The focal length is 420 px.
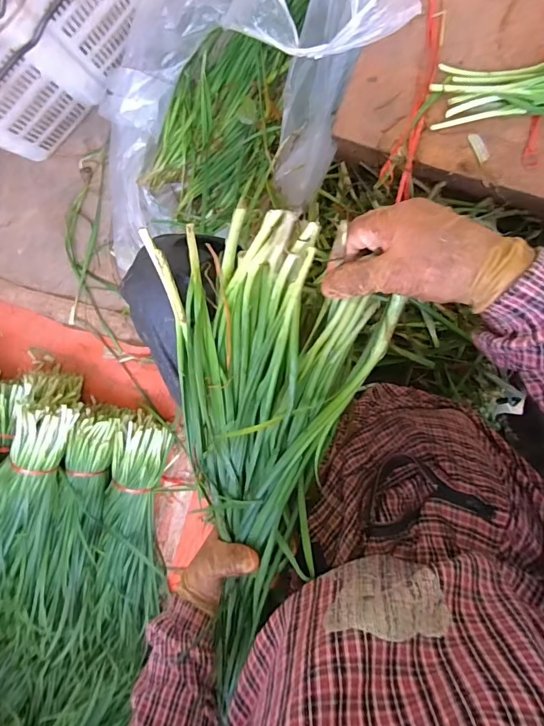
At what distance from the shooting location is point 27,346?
0.897 meters

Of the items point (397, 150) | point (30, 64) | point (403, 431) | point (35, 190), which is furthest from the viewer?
point (35, 190)

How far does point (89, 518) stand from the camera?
2.812 ft

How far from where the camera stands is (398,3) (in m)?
0.471

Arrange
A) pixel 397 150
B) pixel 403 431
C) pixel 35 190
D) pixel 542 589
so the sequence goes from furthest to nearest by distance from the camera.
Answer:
pixel 35 190, pixel 397 150, pixel 403 431, pixel 542 589

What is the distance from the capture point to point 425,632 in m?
0.289

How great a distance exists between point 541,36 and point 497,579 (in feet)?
1.936

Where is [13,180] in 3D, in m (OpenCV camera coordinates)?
(-0.551, -0.390, 0.858)

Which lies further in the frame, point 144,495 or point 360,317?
point 144,495

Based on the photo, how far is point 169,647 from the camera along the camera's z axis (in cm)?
42.6

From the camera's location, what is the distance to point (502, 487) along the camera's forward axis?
0.401 m

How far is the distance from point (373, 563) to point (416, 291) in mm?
218

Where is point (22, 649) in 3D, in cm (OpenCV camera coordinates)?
(-52.1, 59.3, 89.4)

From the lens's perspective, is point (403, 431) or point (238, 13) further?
point (238, 13)

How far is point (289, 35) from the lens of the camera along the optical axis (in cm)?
53.1

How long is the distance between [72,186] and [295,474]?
0.784 metres

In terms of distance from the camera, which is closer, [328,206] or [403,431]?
[403,431]

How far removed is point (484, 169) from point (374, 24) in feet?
0.714

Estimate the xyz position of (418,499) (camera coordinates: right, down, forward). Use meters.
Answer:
(0.144, 0.134, 0.430)

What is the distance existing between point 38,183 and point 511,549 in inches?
39.44

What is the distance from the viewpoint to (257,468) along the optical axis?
390 mm

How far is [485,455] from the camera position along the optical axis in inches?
17.25
